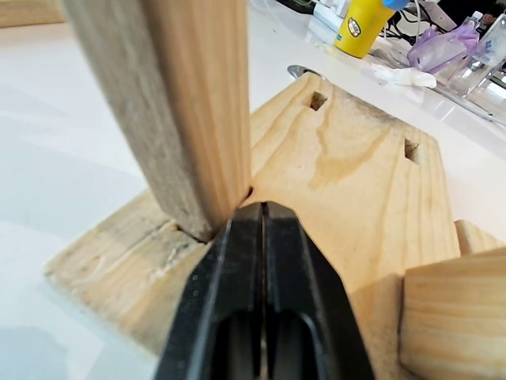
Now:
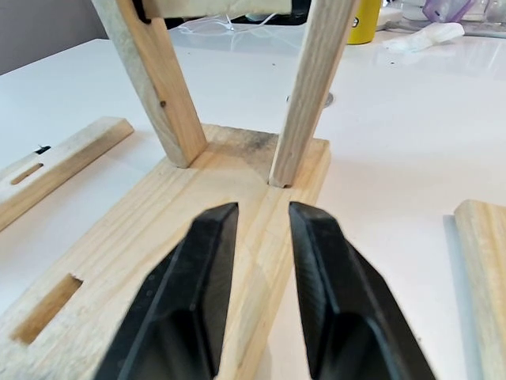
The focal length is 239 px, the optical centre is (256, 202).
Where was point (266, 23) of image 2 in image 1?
out of view
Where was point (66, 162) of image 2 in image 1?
out of view
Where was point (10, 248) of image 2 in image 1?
out of view
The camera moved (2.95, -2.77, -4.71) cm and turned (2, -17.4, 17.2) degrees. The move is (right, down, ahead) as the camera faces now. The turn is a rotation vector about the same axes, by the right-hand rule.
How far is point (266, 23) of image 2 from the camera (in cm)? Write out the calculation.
Same point in image 1: out of view, so can't triangulate
Depth by eye: about 64.1 cm
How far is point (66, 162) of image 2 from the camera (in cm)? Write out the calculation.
Same point in image 1: out of view, so can't triangulate
Depth by eye: about 24.5 cm
